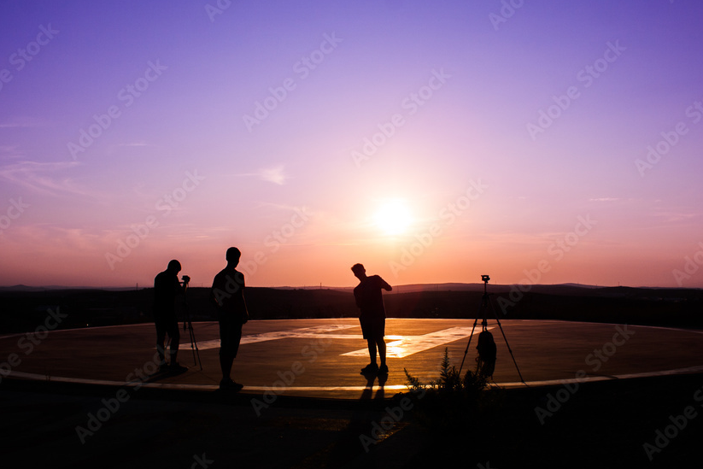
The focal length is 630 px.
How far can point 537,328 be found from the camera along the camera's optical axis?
800 inches

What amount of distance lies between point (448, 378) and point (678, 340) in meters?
11.7

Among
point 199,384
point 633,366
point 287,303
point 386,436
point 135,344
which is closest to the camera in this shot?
point 386,436

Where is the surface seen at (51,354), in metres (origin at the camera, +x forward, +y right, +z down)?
(12.94, -6.27, 2.52)

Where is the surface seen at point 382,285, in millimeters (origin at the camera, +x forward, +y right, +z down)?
(10691, 523, 875)

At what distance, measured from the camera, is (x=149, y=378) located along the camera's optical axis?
971 cm

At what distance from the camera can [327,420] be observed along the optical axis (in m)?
6.67

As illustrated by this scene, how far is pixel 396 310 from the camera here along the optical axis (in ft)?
173

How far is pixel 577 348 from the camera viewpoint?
45.5ft

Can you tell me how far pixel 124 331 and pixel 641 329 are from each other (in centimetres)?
1609

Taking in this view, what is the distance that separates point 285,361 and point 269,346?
10.4 ft

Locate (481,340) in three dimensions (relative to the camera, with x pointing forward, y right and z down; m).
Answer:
(8.79, 1.82, 1.49)

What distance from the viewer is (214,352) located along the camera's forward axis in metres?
13.8

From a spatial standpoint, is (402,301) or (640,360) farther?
(402,301)

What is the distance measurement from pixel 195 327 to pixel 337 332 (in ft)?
19.3

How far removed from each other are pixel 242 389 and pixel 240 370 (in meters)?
2.34

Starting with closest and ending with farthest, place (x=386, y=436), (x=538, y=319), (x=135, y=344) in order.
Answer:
(x=386, y=436)
(x=135, y=344)
(x=538, y=319)

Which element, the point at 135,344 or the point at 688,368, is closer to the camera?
the point at 688,368

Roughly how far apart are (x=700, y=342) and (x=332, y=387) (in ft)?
34.2

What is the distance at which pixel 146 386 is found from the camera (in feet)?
26.8

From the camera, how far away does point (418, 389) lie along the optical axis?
651 cm

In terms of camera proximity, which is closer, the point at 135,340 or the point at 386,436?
the point at 386,436

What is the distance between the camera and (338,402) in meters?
7.33
